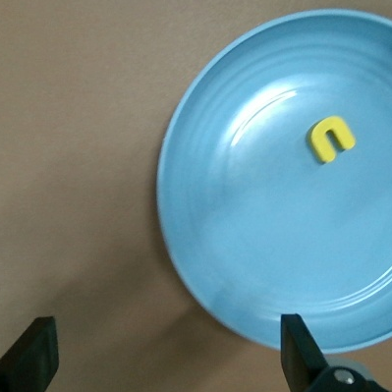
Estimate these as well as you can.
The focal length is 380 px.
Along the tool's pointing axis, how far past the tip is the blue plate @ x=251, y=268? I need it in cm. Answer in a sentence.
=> Measured along the approach axis, the fingertips are short of the blue plate @ x=251, y=268 by 6.9 cm.
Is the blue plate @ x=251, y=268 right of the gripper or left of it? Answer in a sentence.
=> Relative to my fingers, the blue plate @ x=251, y=268 is on my right.
